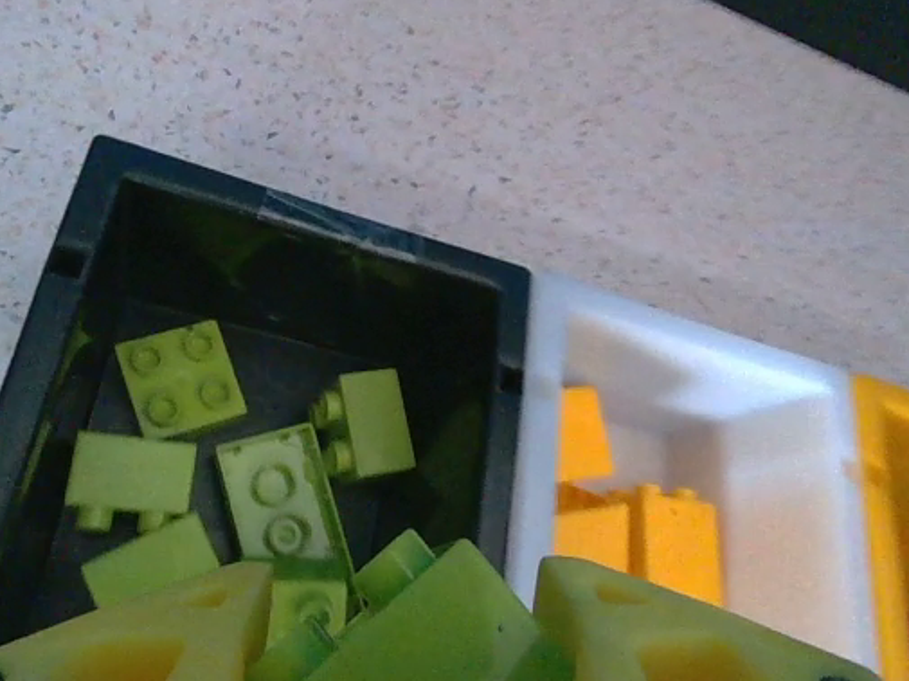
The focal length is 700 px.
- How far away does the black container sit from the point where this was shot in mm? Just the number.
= 210
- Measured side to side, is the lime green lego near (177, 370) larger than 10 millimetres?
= yep
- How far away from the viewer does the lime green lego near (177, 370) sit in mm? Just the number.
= 213
